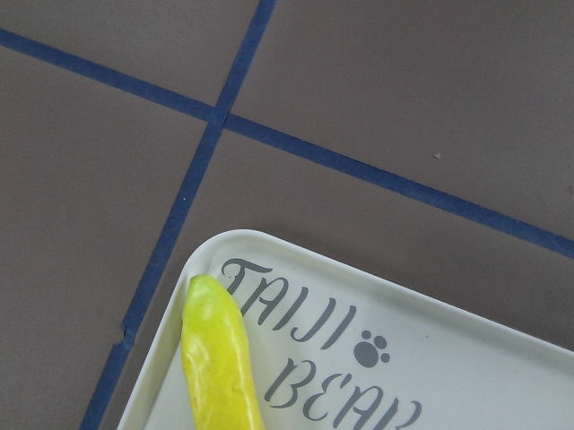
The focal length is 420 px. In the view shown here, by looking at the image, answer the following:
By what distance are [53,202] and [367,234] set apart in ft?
0.60

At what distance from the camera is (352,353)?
0.23 meters

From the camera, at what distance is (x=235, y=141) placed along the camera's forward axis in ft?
0.80

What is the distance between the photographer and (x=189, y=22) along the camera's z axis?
25.2cm

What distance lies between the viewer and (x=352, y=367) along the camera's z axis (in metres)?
0.23

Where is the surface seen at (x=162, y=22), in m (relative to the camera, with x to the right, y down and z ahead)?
(-0.075, -0.118, 0.252)

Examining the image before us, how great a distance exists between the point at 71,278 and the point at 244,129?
0.427ft

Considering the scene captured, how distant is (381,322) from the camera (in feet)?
0.75

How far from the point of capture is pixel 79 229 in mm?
239

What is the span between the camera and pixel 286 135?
0.24 m

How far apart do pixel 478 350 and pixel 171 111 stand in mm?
220

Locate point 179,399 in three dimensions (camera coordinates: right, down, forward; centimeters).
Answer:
(-5.9, 10.0, 22.7)

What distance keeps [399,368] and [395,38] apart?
0.625ft

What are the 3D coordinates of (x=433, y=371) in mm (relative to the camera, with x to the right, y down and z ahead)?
(79, 84, 227)

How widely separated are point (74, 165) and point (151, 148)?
0.05 metres

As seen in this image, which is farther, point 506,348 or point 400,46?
point 400,46

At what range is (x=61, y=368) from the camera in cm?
23.1

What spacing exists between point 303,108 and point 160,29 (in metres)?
0.10

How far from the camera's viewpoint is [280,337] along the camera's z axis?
0.23 m
